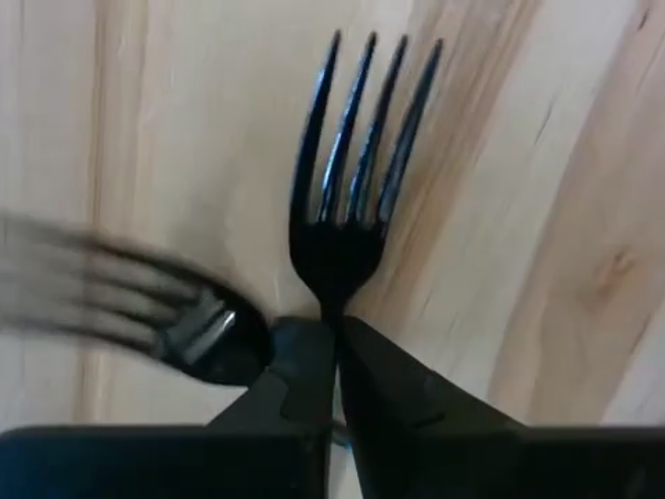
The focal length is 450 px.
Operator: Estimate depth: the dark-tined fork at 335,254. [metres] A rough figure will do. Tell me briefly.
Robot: The camera is 0.09 metres from the dark-tined fork at 335,254.
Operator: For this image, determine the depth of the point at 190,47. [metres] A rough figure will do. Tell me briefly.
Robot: 0.07 metres or so.
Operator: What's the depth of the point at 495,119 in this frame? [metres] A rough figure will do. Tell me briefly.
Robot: I'd say 0.09 metres.
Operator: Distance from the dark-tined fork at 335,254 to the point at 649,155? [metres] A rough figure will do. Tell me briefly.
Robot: It's about 0.07 metres.
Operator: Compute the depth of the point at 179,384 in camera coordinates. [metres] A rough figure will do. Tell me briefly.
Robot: Estimated at 0.10 metres.
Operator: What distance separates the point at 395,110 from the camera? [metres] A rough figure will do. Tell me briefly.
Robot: 0.08 metres.
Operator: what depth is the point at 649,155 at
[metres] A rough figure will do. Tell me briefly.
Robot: About 0.10 metres.
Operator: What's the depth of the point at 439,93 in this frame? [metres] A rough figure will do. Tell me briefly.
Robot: Its depth is about 0.08 metres.
